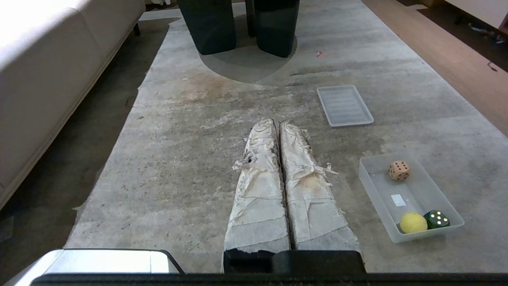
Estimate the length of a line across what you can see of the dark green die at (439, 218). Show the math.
Actual size ≈ 5.5 cm
Edges: (426, 220), (447, 217)
Size in pixels = √((447 − 426)² + (220 − 217)²) = 21 px
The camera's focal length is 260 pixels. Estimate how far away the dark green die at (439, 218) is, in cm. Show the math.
Depth = focal length × actual size / size in pixels = 260 × 5.5 / 21 = 68.1 cm
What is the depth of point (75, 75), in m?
1.041
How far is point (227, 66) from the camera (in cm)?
146.1
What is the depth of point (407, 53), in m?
1.418
